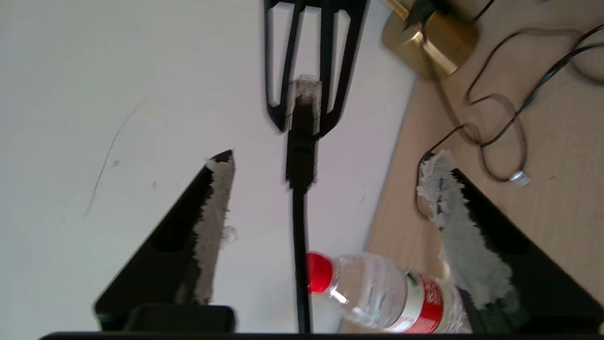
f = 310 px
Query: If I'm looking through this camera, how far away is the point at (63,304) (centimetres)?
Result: 32 cm
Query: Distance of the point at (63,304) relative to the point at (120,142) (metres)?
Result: 0.18 m
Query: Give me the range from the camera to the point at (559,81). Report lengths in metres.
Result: 0.35 m
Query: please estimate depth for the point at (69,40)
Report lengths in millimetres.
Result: 331 mm
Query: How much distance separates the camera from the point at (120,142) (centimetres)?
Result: 35 cm
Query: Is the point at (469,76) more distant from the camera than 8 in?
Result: yes
